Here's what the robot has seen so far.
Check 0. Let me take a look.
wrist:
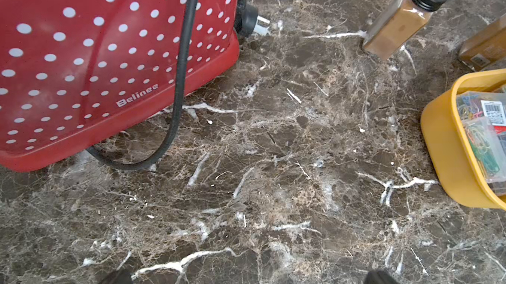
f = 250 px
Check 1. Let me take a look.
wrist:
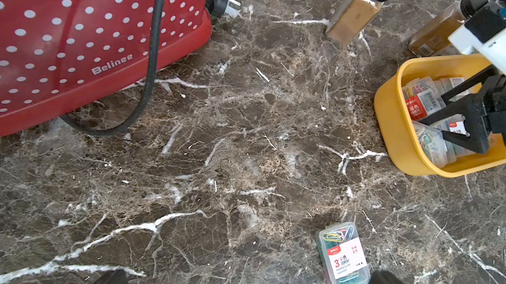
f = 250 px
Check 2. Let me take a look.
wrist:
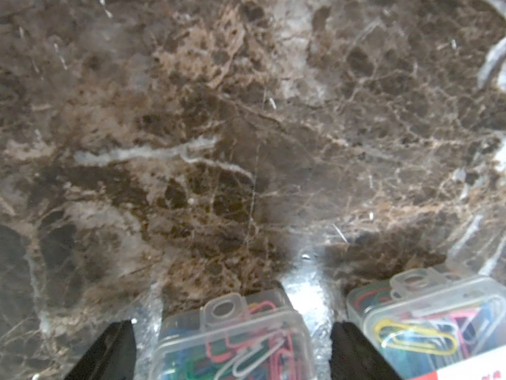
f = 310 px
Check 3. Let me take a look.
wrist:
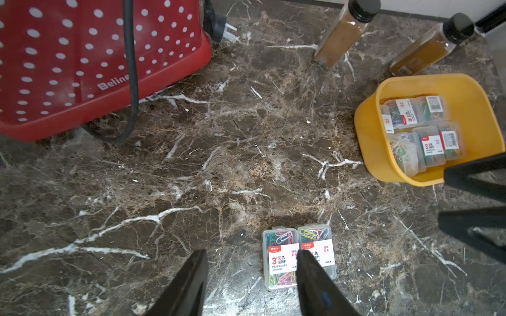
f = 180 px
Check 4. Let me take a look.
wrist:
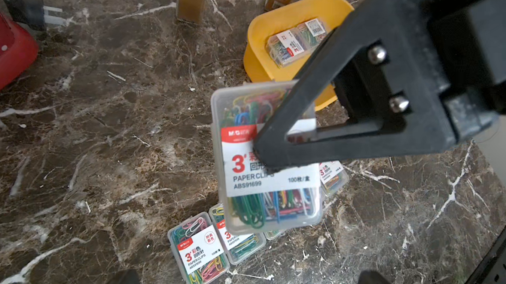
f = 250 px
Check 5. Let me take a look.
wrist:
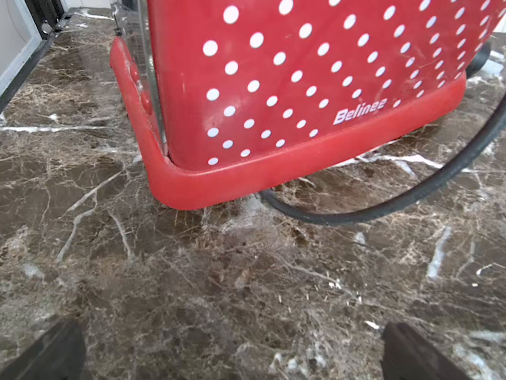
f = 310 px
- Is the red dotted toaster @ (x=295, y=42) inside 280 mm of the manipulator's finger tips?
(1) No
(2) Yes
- 2
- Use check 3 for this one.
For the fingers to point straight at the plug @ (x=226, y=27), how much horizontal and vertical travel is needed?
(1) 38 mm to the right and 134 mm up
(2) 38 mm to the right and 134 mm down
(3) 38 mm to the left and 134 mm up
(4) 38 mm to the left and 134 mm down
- 3
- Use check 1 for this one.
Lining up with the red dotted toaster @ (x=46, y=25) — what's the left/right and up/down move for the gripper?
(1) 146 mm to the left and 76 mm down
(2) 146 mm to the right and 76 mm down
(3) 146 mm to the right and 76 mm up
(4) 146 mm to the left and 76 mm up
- 4
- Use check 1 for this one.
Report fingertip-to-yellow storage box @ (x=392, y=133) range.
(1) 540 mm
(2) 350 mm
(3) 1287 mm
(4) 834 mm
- 2
